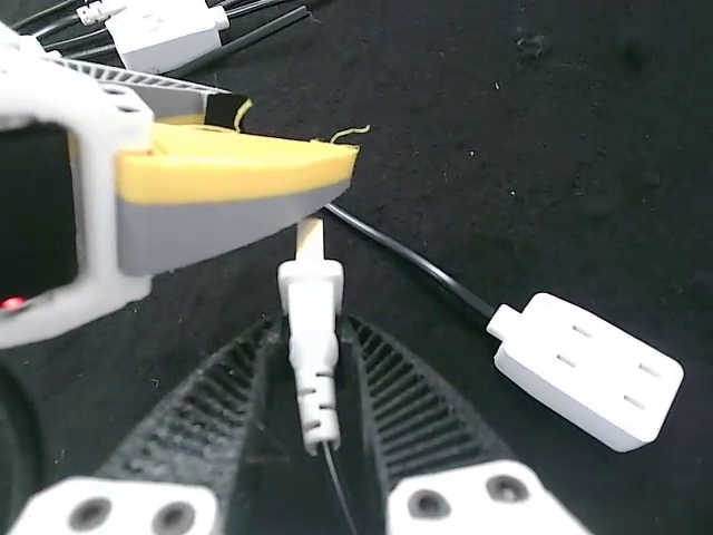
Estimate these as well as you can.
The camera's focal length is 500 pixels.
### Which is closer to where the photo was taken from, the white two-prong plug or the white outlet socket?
the white two-prong plug

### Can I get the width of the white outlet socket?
3.3 cm

